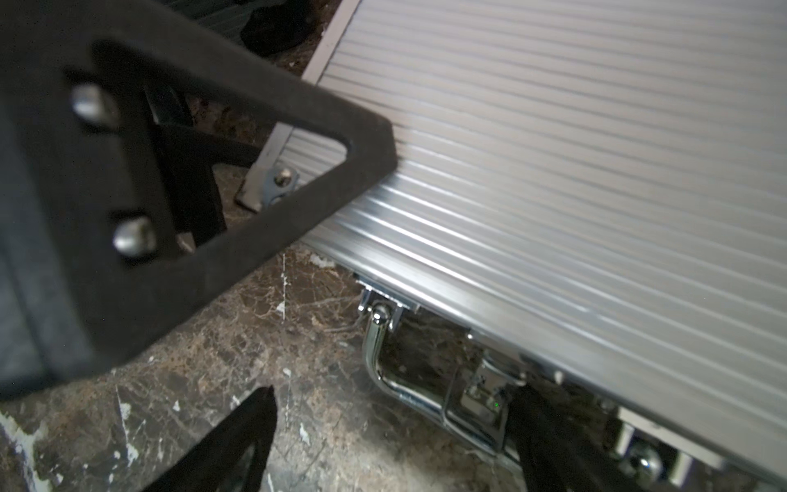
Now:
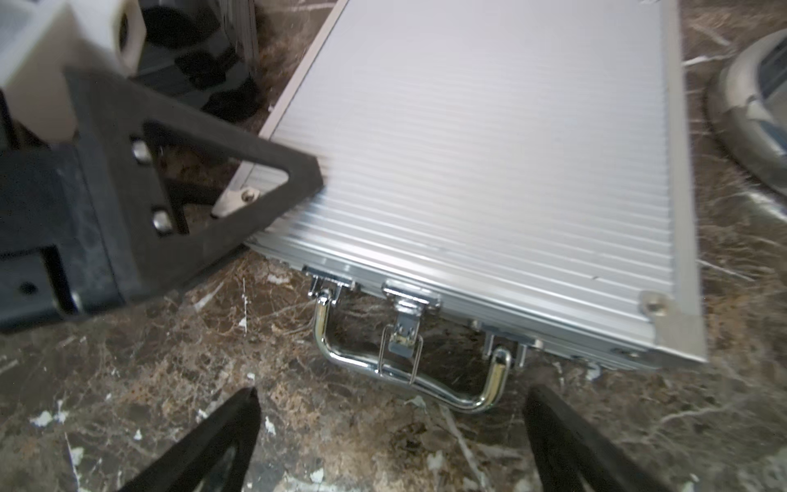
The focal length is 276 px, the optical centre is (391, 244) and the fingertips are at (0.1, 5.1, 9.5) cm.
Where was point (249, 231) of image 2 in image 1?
[281, 246]
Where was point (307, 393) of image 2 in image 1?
[347, 408]
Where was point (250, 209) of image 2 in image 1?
[284, 208]
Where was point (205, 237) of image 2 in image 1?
[209, 263]
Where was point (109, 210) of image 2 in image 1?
[24, 222]
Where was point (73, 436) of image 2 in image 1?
[122, 390]
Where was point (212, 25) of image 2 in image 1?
out of view
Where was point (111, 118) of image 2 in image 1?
[21, 31]
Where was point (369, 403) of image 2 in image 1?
[420, 440]
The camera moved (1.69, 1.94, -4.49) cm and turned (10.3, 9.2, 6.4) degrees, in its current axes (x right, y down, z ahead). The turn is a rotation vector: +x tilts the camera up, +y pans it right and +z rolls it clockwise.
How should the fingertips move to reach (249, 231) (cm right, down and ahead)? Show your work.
In image 1: (281, 246)
Lens distortion: small
With the camera's turn undone = (281, 246) rotated by (-10.3, -9.2, -6.4) degrees = (226, 315)
Parallax in y = 315 - 231 = 84 px
Pixels from centre = 315 - 244 = 71 px
Depth = (focal length * move down - pixels from centre * move ahead) / parallax = (276 * 1.94 - 71 * (-4.49)) / 84 = (535.44 - (-318.79)) / 84 = 854.23 / 84 = 10.2 cm
Right of the camera = (x - centre x) * depth / focal length = (249 - 391) * 10.2 / 276 = -5.2 cm
Down from the camera = (y - centre y) * depth / focal length = (231 - 244) * 10.2 / 276 = -0.5 cm
From the fingertips = (right, down, depth) - fingertips = (-5.2, -0.5, 10.2) - (0.1, 5.1, 9.5) = (-5.3, -5.6, 0.7) cm
Between the fingers? no
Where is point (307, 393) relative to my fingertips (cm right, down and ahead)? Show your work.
In image 1: (347, 408)
Lens distortion: small
With the camera's turn undone = (347, 408) rotated by (-10.3, -9.2, -6.4) degrees = (315, 500)
Parallax in y = 500 - 393 = 107 px
Pixels from centre = 500 - 244 = 256 px
Depth = (focal length * move down - pixels from centre * move ahead) / parallax = (276 * 1.94 - 256 * (-4.49)) / 107 = (535.44 - (-1149.44)) / 107 = 1684.88 / 107 = 15.7 cm
Right of the camera: about -4.8 cm
Down from the camera: about 8.0 cm
From the fingertips = (right, down, depth) - fingertips = (-4.8, 8.0, 15.7) - (0.1, 5.1, 9.5) = (-4.9, 2.9, 6.2) cm
Between the fingers? no
